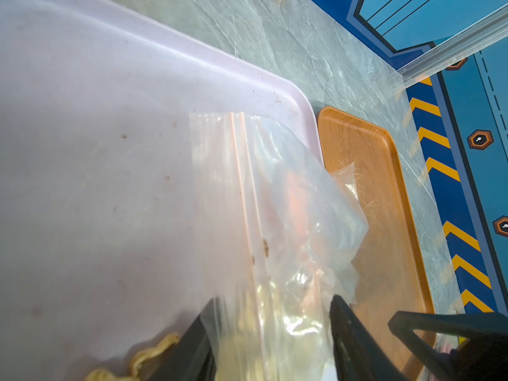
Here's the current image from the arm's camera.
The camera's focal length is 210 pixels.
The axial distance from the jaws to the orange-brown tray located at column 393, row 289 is 13.1 cm.
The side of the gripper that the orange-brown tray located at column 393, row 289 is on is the right.
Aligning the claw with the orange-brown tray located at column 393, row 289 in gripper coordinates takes 15.3 cm right and 15.1 cm down.
